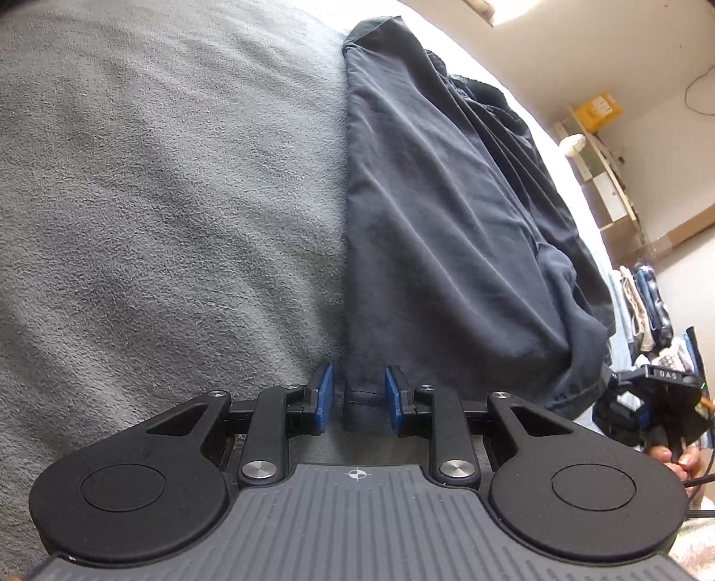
**Question:** pixel 631,247 vs pixel 128,402, which is further away
**Answer:** pixel 631,247

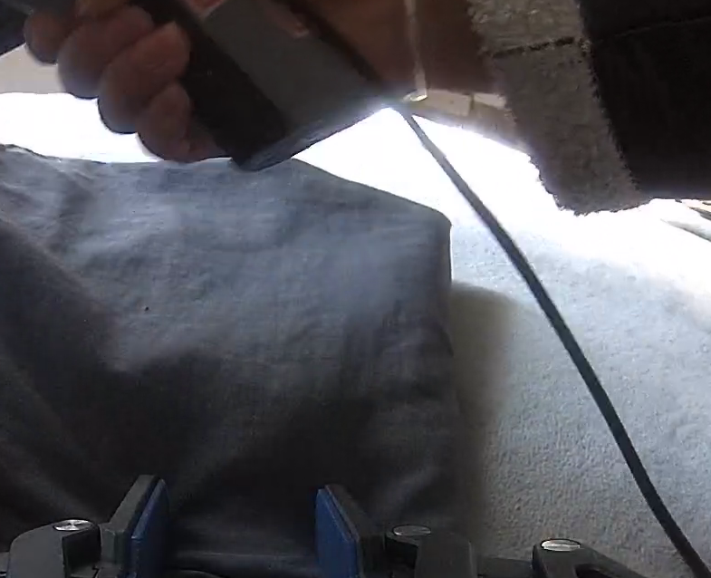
**Question:** pixel 515,283 vs pixel 669,389, which is further away
**Answer:** pixel 515,283

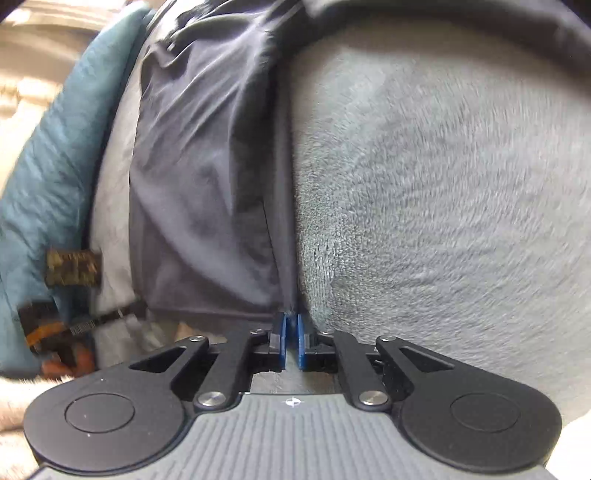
**Question:** pixel 360,65 vs pixel 77,304, which is further away
**Answer:** pixel 77,304

